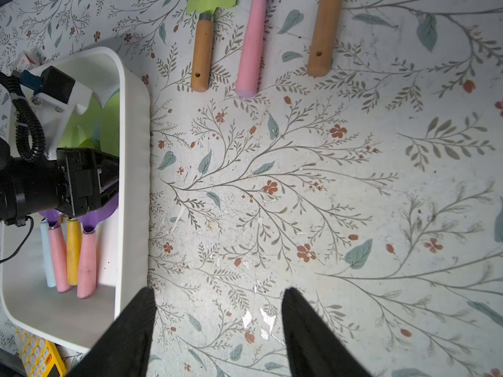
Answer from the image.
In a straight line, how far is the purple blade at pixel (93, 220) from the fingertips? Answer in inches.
11.4 inches
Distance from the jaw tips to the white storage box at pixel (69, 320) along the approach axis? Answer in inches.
5.1 inches
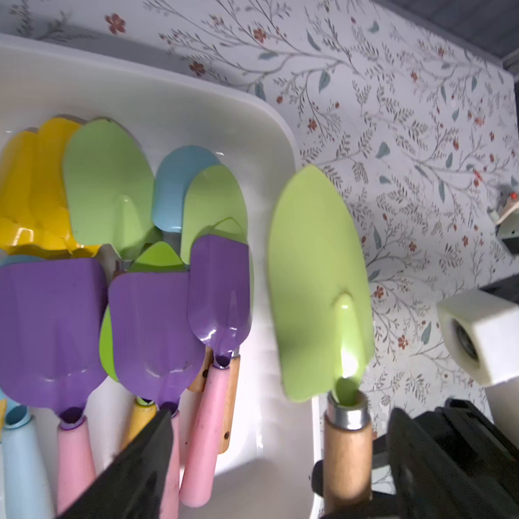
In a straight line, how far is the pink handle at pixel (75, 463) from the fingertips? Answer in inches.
7.1 inches
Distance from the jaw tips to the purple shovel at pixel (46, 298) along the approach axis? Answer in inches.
3.7 inches
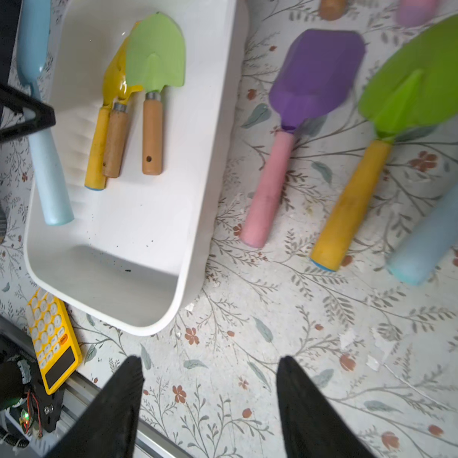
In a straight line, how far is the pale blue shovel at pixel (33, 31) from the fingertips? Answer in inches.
10.6 inches
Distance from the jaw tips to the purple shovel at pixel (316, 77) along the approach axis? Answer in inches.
7.6 inches
